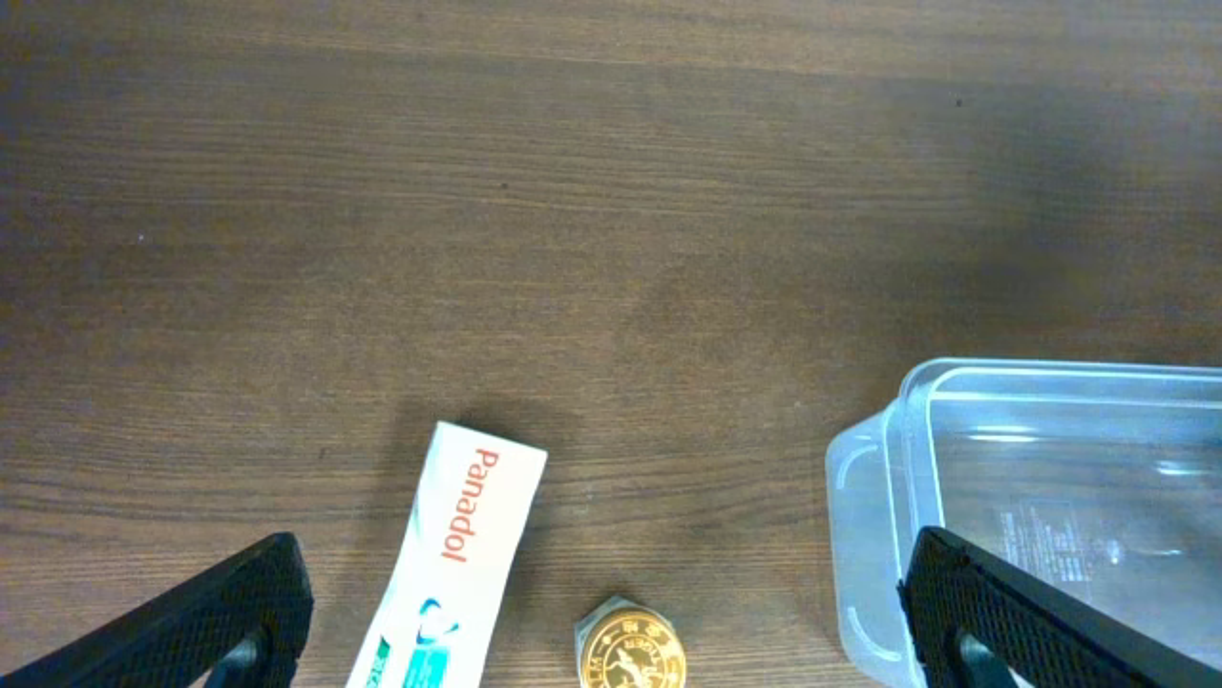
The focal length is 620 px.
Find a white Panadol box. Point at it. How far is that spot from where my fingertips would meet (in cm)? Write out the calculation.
Where the fingertips would meet: pixel (607, 564), depth ≈ 9.5 cm
White Panadol box: pixel (434, 620), depth ≈ 24.3 cm
Ahead = object depth - fingertip depth = 24.3 - 9.5 = 14.8 cm
Right of the fingertips ≈ -7.0 cm
Down from the fingertips ≈ 7.5 cm
Total distance = √(ahead² + right² + down²) = √(14.8² + (-7.0)² + 7.5²) = 18.0 cm
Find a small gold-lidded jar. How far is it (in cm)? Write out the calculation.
Location: (631, 650)
Edges: (577, 642), (678, 642)
Apparent span = 678 - 577 = 101 px
Physical span ≈ 3.8 cm
Depth = focal length · physical span / apparent span = 620 · 3.8 / 101 = 23.3 cm
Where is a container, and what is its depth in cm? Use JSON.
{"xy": [1054, 457], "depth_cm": 32.5}
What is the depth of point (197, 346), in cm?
30.0
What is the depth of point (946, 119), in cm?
39.5
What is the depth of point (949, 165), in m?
0.38
